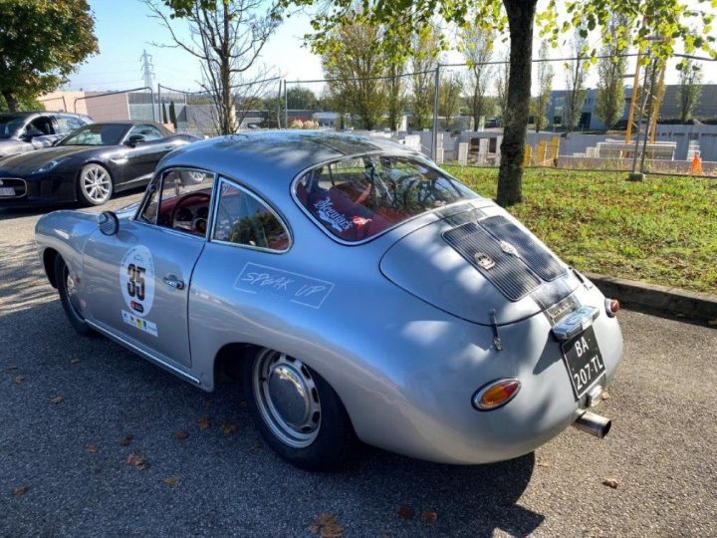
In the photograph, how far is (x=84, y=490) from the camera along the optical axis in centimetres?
261

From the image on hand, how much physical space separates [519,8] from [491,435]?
643 centimetres

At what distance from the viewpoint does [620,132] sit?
3578cm

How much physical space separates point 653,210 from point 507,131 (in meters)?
2.22

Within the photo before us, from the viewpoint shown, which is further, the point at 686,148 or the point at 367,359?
the point at 686,148

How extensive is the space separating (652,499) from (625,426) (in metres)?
0.61

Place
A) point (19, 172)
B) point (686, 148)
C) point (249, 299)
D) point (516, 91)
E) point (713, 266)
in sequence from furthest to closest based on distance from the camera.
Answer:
point (686, 148) > point (19, 172) > point (516, 91) > point (713, 266) > point (249, 299)

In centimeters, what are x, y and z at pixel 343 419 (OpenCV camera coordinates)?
(-7, 69, 244)

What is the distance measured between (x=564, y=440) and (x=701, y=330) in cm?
211

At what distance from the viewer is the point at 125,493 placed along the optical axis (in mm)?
2580

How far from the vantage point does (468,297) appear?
2400 mm

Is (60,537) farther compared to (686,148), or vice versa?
(686,148)

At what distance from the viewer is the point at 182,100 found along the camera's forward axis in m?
22.4

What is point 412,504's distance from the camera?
247cm

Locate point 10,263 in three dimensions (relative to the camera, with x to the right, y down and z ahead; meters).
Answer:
(-4.20, -0.07, 6.47)

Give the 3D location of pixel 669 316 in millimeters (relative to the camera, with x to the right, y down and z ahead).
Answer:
(2618, 398, 4508)

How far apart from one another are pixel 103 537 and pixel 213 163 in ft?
6.48

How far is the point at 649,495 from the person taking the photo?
2.48 metres

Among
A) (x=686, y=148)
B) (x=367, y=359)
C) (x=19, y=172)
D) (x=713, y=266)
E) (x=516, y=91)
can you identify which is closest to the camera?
(x=367, y=359)

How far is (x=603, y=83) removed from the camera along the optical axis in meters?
40.8

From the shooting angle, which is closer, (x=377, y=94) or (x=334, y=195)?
(x=334, y=195)

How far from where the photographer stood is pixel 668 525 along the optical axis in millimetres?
2299

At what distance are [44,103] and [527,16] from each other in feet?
97.9
